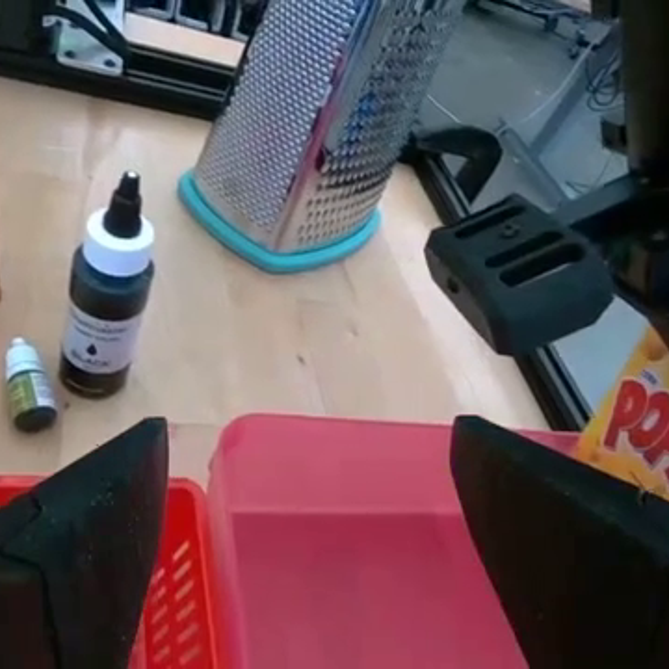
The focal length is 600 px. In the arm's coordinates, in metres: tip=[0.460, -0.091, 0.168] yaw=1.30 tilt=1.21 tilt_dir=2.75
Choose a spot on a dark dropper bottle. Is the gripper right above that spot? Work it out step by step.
Dark dropper bottle: at (104, 296)
Going straight down, the gripper lands: below the picture
Offset right in the picture ≈ -0.048 m
Offset up in the picture ≈ 0.127 m
Picture right, in the arm's axes = (cos(yaw), sin(yaw)) = (cos(1.30), sin(1.30)) = (0.267, 0.964)
Picture up, in the arm's axes = (-sin(yaw), cos(yaw)) = (-0.964, 0.267)
Move = offset right · picture right + offset up · picture up = -0.048 · (0.267, 0.964) + 0.127 · (-0.964, 0.267) = (-0.135, -0.012) m
Target = tip + move = (0.460, -0.091) + (-0.135, -0.012) = (0.325, -0.103) m
Length of the move = √((-0.135)² + (-0.012)²) = 0.136 m
Lined up (within 0.02 m)? 0.136 ≥ 0.02, so no
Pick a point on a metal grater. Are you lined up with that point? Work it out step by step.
Metal grater: at (324, 129)
Going straight down, the gripper lands: below the picture
Offset right in the picture ≈ 0.048 m
Offset up in the picture ≈ 0.274 m
Picture right, in the arm's axes = (cos(yaw), sin(yaw)) = (cos(1.30), sin(1.30)) = (0.267, 0.964)
Picture up, in the arm's axes = (-sin(yaw), cos(yaw)) = (-0.964, 0.267)
Move = offset right · picture right + offset up · picture up = 0.048 · (0.267, 0.964) + 0.274 · (-0.964, 0.267) = (-0.251, 0.119) m
Target = tip + move = (0.460, -0.091) + (-0.251, 0.119) = (0.209, 0.028) m
Length of the move = √((-0.251)² + 0.119²) = 0.278 m
Lined up (within 0.02 m)? 0.278 ≥ 0.02, so no
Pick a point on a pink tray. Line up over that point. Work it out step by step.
Pink tray: at (359, 539)
Going straight down, the gripper lands: below the picture
Offset right in the picture ≈ 0.093 m
Offset up in the picture ≈ 0.080 m
Picture right, in the arm's axes = (cos(yaw), sin(yaw)) = (cos(1.30), sin(1.30)) = (0.267, 0.964)
Picture up, in the arm's axes = (-sin(yaw), cos(yaw)) = (-0.964, 0.267)
Move = offset right · picture right + offset up · picture up = 0.093 · (0.267, 0.964) + 0.080 · (-0.964, 0.267) = (-0.052, 0.111) m
Target = tip + move = (0.460, -0.091) + (-0.052, 0.111) = (0.408, 0.020) m
Length of the move = √((-0.052)² + 0.111²) = 0.123 m
Already lined up (within 0.02 m)? 0.123 ≥ 0.02, so no
